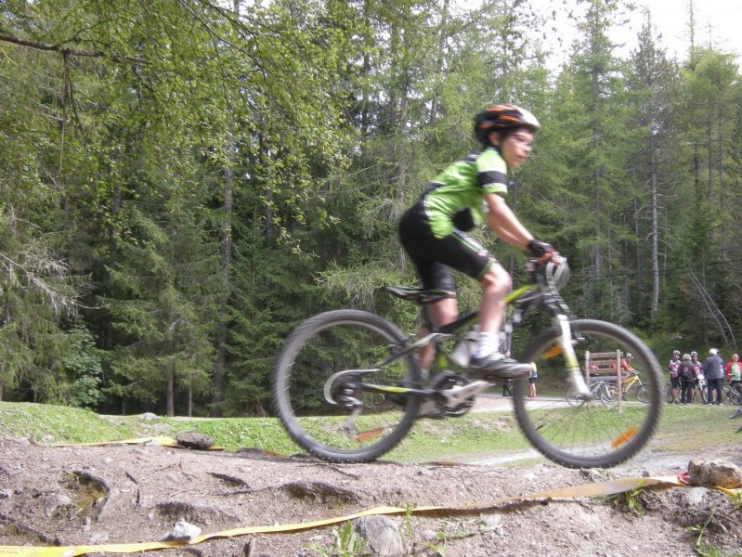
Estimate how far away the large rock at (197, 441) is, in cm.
525.4
